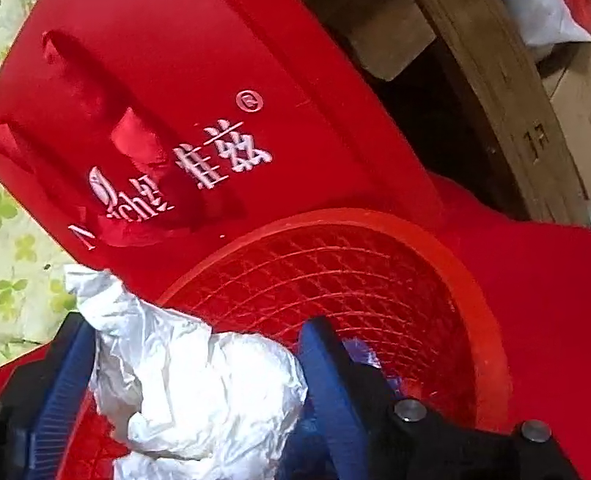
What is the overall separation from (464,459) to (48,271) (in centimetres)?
108.1

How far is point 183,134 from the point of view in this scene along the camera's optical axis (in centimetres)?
26.6

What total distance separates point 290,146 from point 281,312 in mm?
103

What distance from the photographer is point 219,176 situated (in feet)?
0.936

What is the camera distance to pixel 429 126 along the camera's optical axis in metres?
0.541

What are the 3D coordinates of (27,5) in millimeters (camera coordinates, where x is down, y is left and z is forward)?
(-393, 430, 578)

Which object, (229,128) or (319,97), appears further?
(229,128)

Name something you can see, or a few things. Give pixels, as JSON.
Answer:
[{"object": "red mesh basket", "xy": [403, 272]}]

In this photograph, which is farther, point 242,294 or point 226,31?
point 242,294

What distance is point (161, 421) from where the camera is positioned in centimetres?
10.2

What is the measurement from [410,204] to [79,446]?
0.251m

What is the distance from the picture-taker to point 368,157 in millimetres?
250

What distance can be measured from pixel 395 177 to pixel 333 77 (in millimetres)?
72

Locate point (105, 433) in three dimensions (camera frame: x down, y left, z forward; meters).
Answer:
(0.121, 0.109, 0.240)

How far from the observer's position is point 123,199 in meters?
0.342

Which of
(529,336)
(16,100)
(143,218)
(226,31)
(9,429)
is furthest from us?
(143,218)

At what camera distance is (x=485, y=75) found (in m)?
0.417

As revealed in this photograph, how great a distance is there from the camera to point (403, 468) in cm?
7.4
